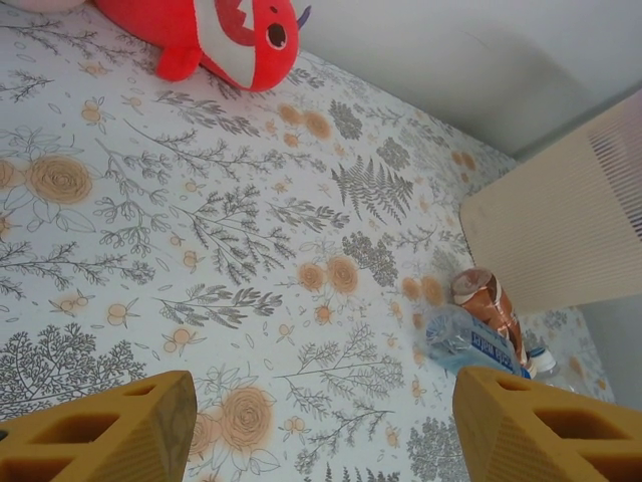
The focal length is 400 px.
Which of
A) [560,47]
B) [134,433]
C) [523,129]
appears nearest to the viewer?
[134,433]

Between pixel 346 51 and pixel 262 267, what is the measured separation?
1.355ft

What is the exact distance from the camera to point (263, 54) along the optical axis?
0.37 meters

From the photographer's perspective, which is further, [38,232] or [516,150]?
[516,150]

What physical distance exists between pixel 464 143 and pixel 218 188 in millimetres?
545

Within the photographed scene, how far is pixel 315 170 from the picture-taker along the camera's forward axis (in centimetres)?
45.4

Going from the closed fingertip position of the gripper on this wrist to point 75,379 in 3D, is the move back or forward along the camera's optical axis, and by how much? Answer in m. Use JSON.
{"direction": "forward", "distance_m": 0.150}

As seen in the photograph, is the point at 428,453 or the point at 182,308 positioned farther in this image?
the point at 428,453

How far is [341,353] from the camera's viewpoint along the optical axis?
375mm

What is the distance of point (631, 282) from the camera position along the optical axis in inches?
17.83

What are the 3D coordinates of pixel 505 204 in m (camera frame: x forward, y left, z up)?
(0.559, -0.268, 0.052)

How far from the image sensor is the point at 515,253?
21.18 inches

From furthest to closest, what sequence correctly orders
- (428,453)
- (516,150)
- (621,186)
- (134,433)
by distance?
1. (516,150)
2. (621,186)
3. (428,453)
4. (134,433)

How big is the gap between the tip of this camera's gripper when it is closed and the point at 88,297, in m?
0.23

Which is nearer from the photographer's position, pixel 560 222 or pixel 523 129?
pixel 560 222

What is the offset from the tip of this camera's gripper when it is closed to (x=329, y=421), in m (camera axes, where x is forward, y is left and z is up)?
(0.245, -0.009, -0.120)

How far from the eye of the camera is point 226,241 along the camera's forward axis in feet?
1.14

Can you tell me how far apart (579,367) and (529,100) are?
0.51 metres

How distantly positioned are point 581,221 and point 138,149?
1.614ft

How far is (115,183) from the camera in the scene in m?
0.31

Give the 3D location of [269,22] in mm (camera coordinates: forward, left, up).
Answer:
(363, 44, 202)

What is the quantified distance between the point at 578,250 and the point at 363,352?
301 millimetres

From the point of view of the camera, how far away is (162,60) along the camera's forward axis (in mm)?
360

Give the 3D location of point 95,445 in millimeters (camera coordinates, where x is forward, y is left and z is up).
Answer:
(61, 34, -32)

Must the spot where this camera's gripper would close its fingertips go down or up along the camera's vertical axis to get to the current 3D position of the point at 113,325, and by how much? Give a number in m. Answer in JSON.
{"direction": "down", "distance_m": 0.023}

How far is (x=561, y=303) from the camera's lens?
52.3cm

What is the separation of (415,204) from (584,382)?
439mm
